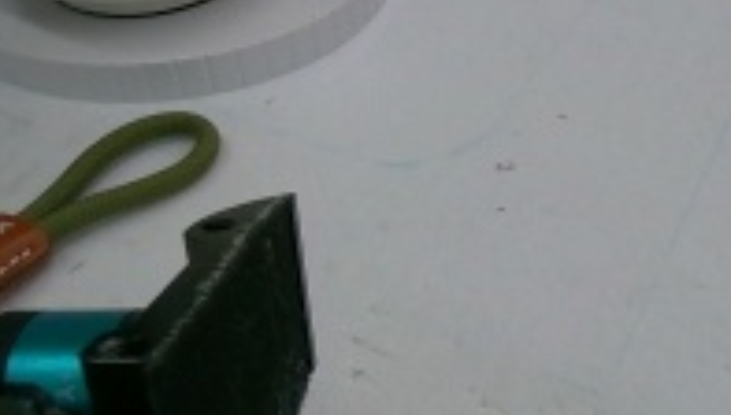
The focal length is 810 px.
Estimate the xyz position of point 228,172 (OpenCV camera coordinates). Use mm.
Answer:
(-41, -10, 269)

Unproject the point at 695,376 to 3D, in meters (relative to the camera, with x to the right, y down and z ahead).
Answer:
(0.083, 0.042, 0.190)

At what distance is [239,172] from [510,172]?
0.281ft

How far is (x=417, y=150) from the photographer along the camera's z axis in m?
0.269

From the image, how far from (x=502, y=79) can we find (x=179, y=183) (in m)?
0.118

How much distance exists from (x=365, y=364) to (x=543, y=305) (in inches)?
1.99

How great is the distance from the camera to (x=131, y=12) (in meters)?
0.311

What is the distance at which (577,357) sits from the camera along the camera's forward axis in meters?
0.199

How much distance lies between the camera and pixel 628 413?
0.184 m

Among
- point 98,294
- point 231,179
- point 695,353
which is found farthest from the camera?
point 231,179

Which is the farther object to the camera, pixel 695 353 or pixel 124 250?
pixel 124 250

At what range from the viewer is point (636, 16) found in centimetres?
32.4

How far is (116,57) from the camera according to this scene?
29.6cm

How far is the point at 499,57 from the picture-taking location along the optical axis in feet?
1.008

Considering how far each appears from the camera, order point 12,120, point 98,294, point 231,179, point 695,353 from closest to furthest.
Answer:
point 695,353
point 98,294
point 231,179
point 12,120

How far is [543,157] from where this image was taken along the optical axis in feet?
0.858

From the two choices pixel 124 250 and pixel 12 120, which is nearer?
pixel 124 250

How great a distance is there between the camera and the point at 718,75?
0.290 metres

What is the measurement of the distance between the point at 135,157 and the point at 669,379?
0.180 meters

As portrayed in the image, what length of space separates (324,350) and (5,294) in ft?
0.295

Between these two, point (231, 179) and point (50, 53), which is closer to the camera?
point (231, 179)

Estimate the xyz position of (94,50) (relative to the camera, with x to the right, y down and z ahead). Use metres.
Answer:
(-0.088, -0.052, 0.299)

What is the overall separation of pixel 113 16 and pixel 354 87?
0.088 meters
